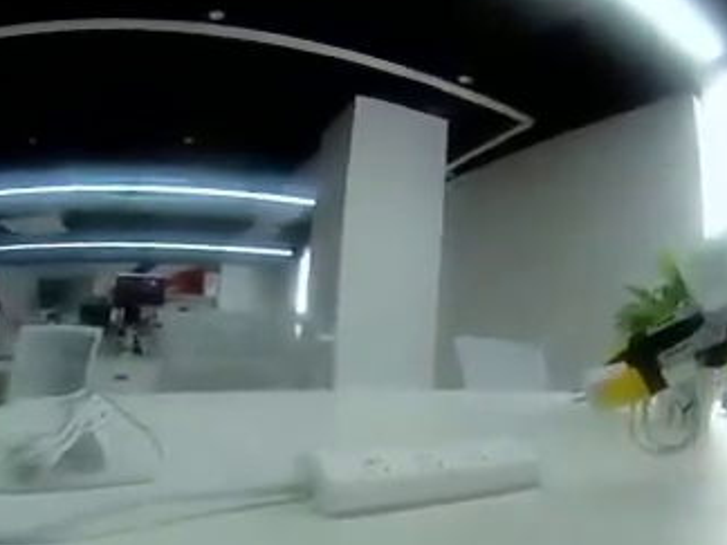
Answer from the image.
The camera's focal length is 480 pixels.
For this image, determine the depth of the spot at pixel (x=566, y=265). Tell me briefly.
Its depth is about 272 cm.

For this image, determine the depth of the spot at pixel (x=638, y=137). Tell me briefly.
Its depth is about 232 cm.

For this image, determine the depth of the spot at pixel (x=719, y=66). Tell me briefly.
Its depth is about 185 cm.

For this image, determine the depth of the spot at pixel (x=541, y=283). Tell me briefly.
Its depth is about 289 cm.

